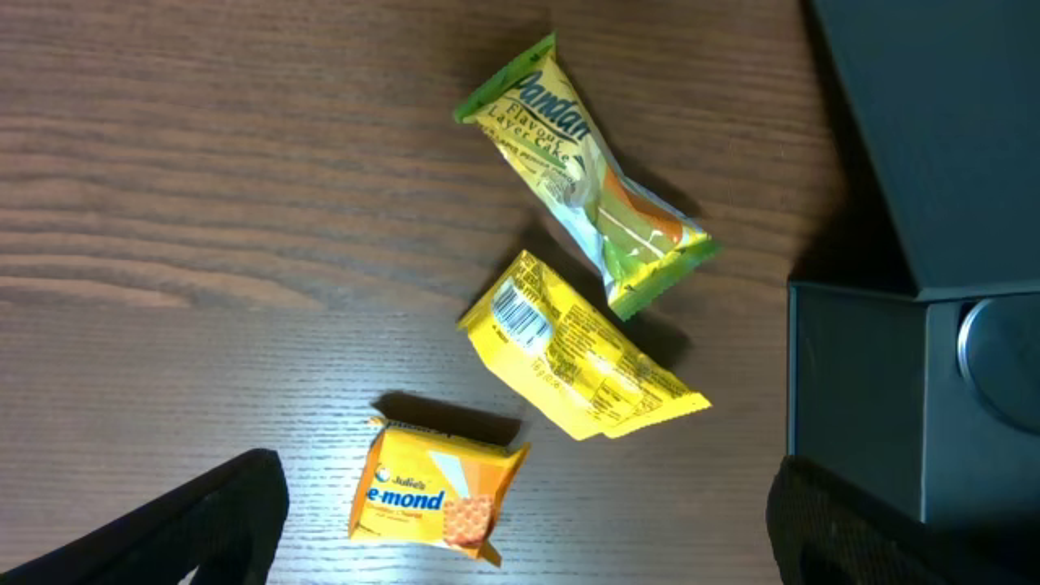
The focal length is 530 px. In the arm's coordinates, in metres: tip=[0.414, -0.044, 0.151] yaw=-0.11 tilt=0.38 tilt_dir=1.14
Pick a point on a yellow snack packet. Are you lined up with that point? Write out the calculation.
Yellow snack packet: at (550, 346)
Spot straight below the gripper: (482, 339)
Offset right in the image: about 0.028 m
Offset up in the image: about -0.002 m
Image right, in the arm's axes = (cos(yaw), sin(yaw)) = (cos(-0.11), sin(-0.11)) = (0.994, -0.110)
Image up, in the arm's axes = (-sin(yaw), cos(yaw)) = (0.110, 0.994)
Move = offset right * image right + offset up * image up = 0.028 * (0.994, -0.110) + (-0.002) * (0.110, 0.994) = (0.028, -0.005) m
New position = tip + move = (0.414, -0.044) + (0.028, -0.005) = (0.442, -0.049) m
Length of the move = sqrt(0.028^2 + (-0.005)^2) = 0.028 m
Lined up (within 0.02 m)? 0.028 >= 0.02, so no
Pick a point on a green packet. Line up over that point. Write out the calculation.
Green packet: at (641, 241)
Spot straight below the gripper: (482, 339)
Offset right in the image: about 0.066 m
Offset up in the image: about 0.043 m
Image right, in the arm's axes = (cos(yaw), sin(yaw)) = (cos(-0.11), sin(-0.11)) = (0.994, -0.110)
Image up, in the arm's axes = (-sin(yaw), cos(yaw)) = (0.110, 0.994)
Move = offset right * image right + offset up * image up = 0.066 * (0.994, -0.110) + 0.043 * (0.110, 0.994) = (0.070, 0.035) m
New position = tip + move = (0.414, -0.044) + (0.070, 0.035) = (0.484, -0.009) m
Length of the move = sqrt(0.070^2 + 0.035^2) = 0.078 m
Lined up before moving (within 0.02 m)? 0.078 >= 0.02, so no
